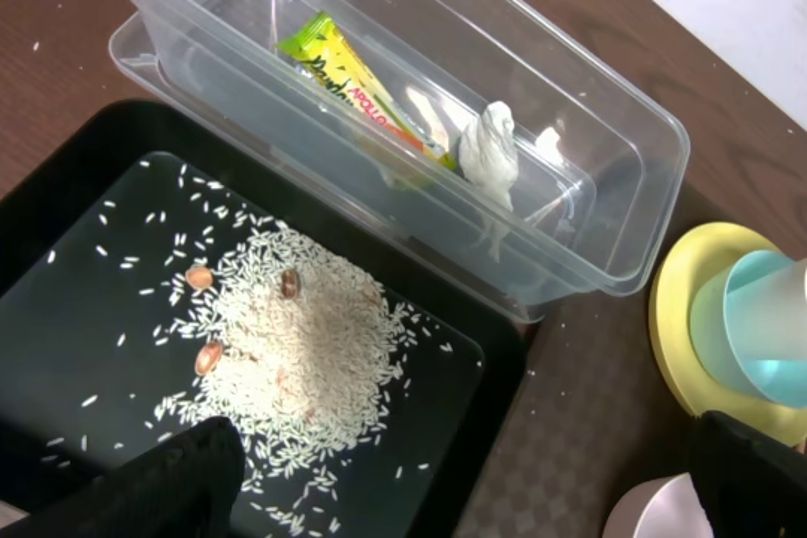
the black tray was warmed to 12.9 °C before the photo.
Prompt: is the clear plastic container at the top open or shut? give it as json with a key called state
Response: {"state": "open"}

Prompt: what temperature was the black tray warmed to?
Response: 12.9 °C

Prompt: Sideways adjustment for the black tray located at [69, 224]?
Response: Left: 212 millimeters

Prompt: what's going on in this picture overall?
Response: a black tray holding a loose pile of white rice, with a few reddish-brown nuts or beans in it, sits on a dark wooden table. behind it is a clear plastic bin with a yellow and green wrapper and a crumpled white thing inside. off to the right there's a yellow plate with light blue and white cups, plus a pale pink cup or bowl near the bottom.

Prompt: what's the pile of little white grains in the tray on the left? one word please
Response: rice

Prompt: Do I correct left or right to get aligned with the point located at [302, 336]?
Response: Left

